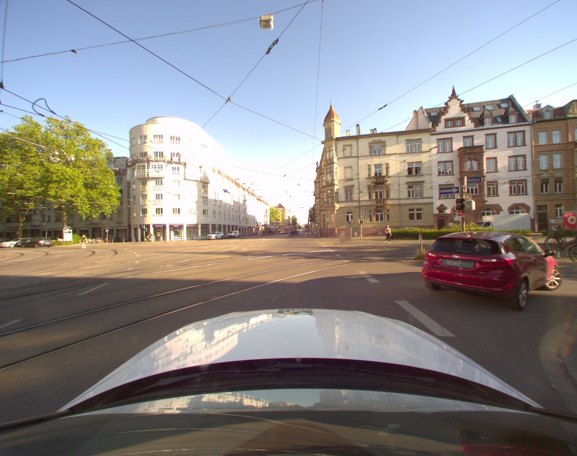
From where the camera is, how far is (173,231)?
4598 centimetres

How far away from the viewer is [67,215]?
1744 inches

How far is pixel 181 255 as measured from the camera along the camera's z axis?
46.1 feet

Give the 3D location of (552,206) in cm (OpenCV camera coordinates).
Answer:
(3964, -307, 3288)

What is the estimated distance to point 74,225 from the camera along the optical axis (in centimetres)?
5148

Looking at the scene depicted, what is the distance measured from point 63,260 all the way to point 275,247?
554 inches

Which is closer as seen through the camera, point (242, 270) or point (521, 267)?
point (521, 267)

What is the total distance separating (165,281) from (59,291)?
2.49 m

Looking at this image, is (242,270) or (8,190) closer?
(242,270)

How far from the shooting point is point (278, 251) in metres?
15.5

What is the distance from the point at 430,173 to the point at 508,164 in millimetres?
11109

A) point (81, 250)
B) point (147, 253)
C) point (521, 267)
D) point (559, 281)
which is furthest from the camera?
point (81, 250)

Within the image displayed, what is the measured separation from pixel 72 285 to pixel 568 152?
56.3m

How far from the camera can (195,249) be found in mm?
19278

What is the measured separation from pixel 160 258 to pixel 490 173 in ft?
152

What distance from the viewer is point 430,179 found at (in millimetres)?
36142

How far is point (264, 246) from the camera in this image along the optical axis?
20076mm

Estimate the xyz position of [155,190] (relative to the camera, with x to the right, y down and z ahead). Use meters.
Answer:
(-26.81, -7.01, 42.08)

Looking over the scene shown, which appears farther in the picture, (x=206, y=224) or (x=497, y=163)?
(x=206, y=224)

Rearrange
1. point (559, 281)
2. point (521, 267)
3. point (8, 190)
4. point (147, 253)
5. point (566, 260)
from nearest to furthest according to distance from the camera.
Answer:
point (521, 267) → point (559, 281) → point (566, 260) → point (147, 253) → point (8, 190)

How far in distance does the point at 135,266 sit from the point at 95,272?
4.99 feet

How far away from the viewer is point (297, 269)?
8.06 metres

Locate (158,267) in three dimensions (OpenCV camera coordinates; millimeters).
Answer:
(-6007, 1818, 9657)
